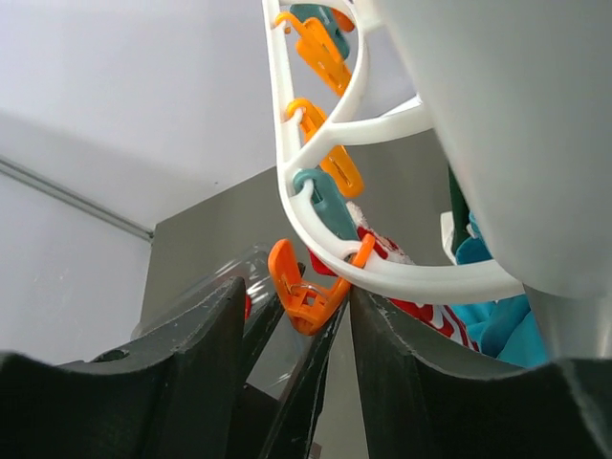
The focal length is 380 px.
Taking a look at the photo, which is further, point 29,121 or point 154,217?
point 154,217

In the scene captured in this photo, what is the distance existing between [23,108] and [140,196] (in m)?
0.34

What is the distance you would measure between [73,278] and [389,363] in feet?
3.55

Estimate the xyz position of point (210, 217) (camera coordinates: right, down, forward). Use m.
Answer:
(-0.264, -0.042, 1.041)

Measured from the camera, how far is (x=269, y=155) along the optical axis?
0.94 meters

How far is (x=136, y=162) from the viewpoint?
3.005 ft

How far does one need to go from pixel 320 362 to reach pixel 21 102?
0.87 metres

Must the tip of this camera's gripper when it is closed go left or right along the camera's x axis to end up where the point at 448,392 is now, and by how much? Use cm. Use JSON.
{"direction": "right", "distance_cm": 2.3}

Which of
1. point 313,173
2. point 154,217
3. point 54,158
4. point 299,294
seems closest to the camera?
point 313,173

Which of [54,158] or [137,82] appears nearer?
[137,82]

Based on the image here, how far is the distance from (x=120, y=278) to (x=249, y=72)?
70.7 cm

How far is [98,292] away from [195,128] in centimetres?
53.6

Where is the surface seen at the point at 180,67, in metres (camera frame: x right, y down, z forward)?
(-0.239, -0.314, 0.706)

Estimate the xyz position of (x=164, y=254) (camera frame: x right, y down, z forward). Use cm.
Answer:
(-40.9, 6.4, 108.5)

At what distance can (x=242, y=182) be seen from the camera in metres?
1.02

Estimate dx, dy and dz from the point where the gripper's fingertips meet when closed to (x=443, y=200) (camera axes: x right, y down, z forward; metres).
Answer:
(0.254, -0.079, 0.533)

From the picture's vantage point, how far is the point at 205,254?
38.81 inches

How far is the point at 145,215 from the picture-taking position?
1.12 metres

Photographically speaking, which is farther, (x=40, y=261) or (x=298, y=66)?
(x=40, y=261)

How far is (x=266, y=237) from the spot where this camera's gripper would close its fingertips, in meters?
0.74

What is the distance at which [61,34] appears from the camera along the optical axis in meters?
0.63

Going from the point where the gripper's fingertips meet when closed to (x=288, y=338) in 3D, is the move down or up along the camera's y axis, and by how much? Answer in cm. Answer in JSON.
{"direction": "down", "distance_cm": 17.7}

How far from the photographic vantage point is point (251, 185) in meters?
1.00

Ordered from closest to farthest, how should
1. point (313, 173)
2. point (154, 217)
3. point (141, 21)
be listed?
point (313, 173)
point (141, 21)
point (154, 217)

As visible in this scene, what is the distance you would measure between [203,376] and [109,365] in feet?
0.08

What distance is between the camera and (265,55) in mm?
701

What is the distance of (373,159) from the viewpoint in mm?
809
